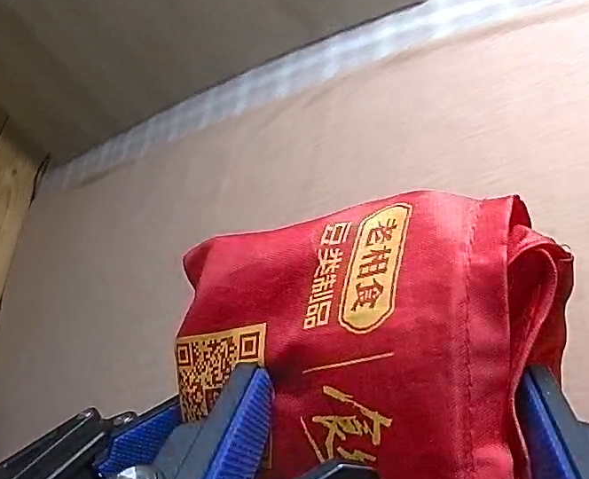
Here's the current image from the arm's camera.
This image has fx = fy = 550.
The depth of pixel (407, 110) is 34 cm.
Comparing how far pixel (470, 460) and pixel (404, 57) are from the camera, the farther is pixel (404, 57).
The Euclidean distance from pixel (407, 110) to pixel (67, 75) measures 42 cm.
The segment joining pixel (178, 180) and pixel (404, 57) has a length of 23 cm.
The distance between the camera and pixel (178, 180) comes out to 49 cm.
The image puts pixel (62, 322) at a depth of 53 cm.
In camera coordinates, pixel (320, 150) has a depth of 38 cm.
